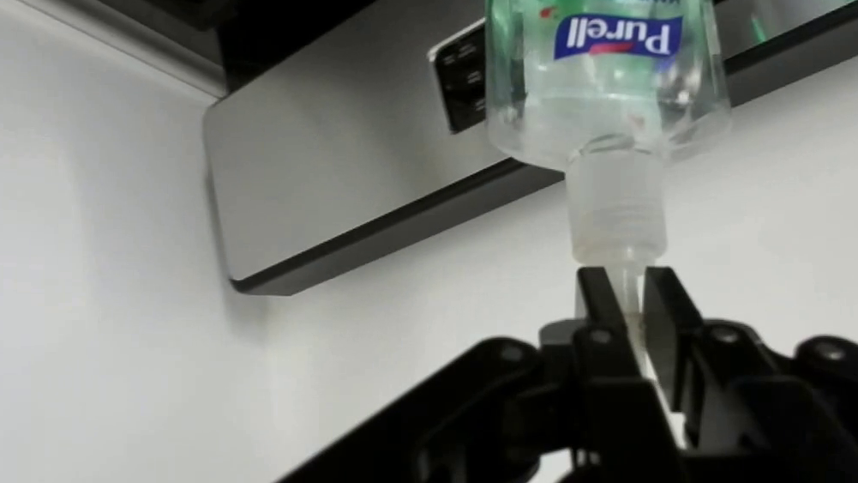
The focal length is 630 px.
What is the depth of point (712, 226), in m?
0.454
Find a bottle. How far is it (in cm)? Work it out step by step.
Pixel: (606, 85)
Opposite edges: (489, 132), (722, 132)
Span in pixels = 722 - 489 = 233 px
Physical span: about 7.1 cm
Depth = focal length * physical span / span in pixels = 630 * 7.1 / 233 = 19.2 cm
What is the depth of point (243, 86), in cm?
55.2
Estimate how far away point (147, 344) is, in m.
0.537
